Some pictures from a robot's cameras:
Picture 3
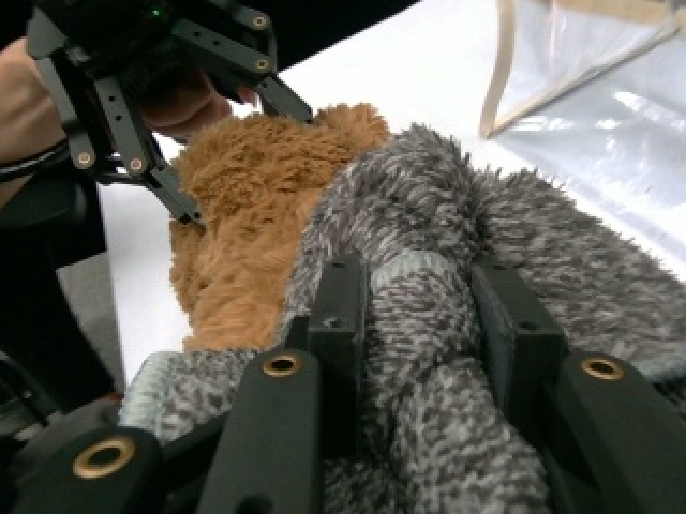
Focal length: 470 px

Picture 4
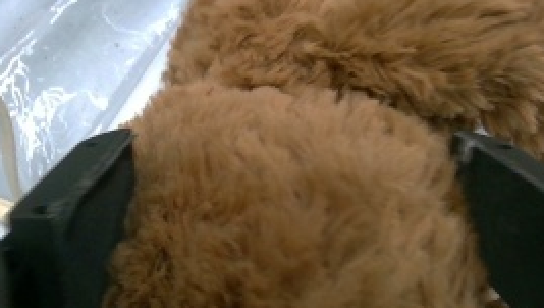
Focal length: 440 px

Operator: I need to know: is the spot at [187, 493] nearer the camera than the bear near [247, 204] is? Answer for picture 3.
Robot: Yes.
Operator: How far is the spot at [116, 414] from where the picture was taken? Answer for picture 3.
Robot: Roughly 38.1 centimeters.
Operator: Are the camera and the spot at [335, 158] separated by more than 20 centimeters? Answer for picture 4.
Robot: No.
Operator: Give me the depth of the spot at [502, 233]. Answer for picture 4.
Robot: About 8.6 centimeters from the camera.
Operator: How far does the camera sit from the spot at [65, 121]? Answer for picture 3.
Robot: Its depth is about 21.1 centimeters.
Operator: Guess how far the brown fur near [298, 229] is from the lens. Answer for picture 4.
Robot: 8.3 centimeters.
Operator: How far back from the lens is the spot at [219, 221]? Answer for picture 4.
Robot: I'd estimate 8.5 centimeters.
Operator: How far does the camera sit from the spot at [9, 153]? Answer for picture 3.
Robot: Roughly 32.9 centimeters.
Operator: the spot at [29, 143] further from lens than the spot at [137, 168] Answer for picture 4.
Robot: Yes.
